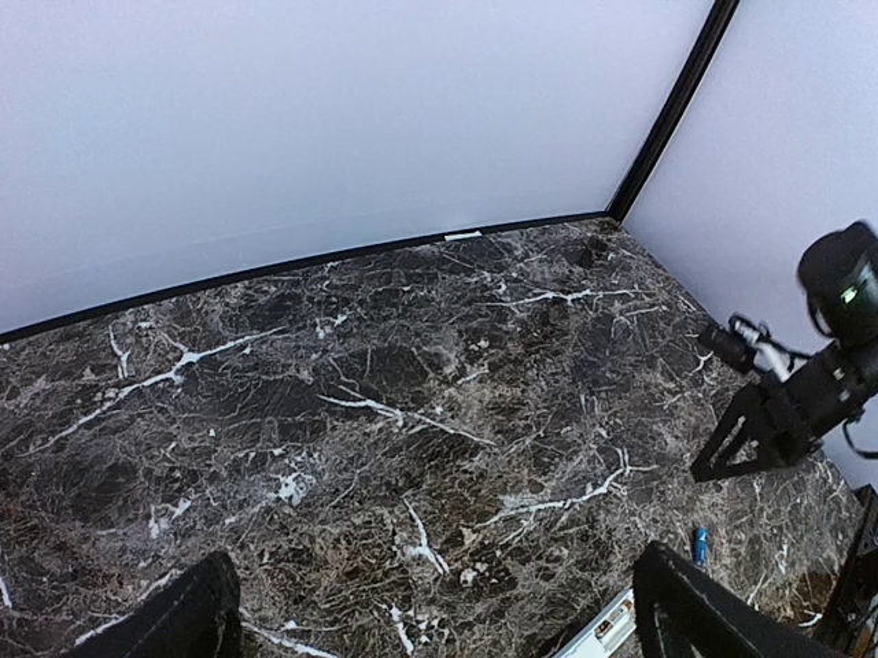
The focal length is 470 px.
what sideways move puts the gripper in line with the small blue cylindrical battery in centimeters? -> right: 28.0
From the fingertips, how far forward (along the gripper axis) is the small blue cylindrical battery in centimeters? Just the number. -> 21.1
